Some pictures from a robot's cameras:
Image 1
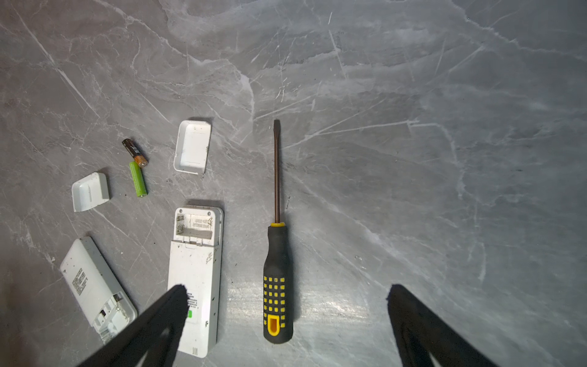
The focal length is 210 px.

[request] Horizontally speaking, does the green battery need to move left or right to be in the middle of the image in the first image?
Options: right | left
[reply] right
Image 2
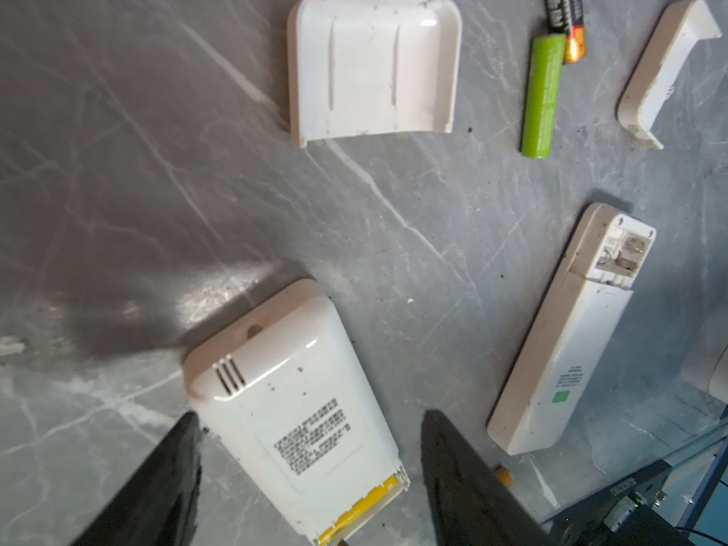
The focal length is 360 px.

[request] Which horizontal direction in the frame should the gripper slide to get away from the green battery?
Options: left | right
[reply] left
